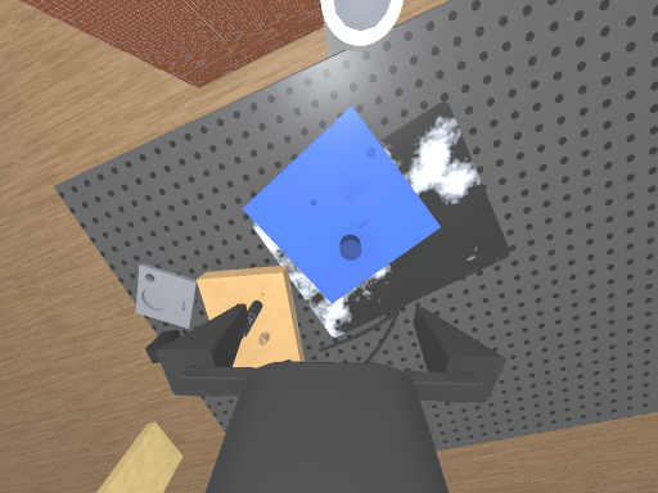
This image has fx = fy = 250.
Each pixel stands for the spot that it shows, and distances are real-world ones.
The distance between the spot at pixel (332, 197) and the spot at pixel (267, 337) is 24.6 cm.
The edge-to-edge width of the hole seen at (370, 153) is 1.2 cm.
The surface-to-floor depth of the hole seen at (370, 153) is 1.0 cm.
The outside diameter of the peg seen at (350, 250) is 2.9 cm.
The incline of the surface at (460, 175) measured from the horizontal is 0 degrees.
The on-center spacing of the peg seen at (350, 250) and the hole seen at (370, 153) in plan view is 12.4 cm.
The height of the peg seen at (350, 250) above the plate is 2.6 cm.
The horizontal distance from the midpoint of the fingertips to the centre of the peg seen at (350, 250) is 3.1 cm.
